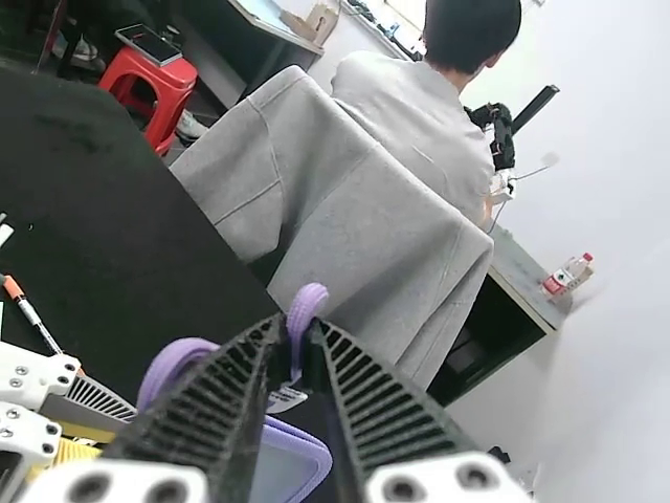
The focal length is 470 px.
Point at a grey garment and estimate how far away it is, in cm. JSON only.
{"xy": [287, 167], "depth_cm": 79.1}
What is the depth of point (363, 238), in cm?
78.2
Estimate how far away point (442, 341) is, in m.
0.852
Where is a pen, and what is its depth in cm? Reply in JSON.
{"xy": [26, 306], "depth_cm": 43.4}
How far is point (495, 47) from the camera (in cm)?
88.4
